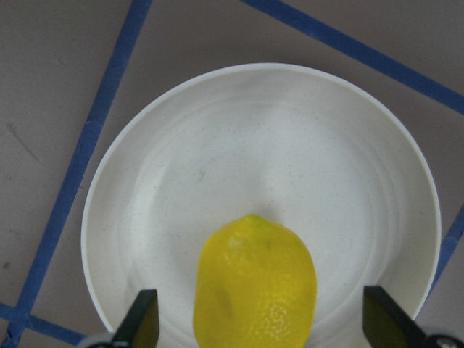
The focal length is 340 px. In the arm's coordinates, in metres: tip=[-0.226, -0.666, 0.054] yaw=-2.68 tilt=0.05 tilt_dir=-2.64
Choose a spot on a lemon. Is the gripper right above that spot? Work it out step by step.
Lemon: pixel (255, 290)
Going straight down, the gripper lands at: (258, 295)
Offset right in the image: about -0.003 m
Offset up in the image: about 0.008 m
Image right, in the arm's axes = (cos(yaw), sin(yaw)) = (cos(-2.68), sin(-2.68)) = (-0.895, -0.445)
Image up, in the arm's axes = (-sin(yaw), cos(yaw)) = (0.445, -0.895)
Move = offset right * image right + offset up * image up = -0.003 * (-0.895, -0.445) + 0.008 * (0.445, -0.895) = (0.006, -0.006) m
New position = tip + move = (-0.226, -0.666) + (0.006, -0.006) = (-0.220, -0.672) m
Length of the move = sqrt(0.006^2 + (-0.006)^2) = 0.008 m
Lined up (within 0.02 m)? 0.008 < 0.02, so yes
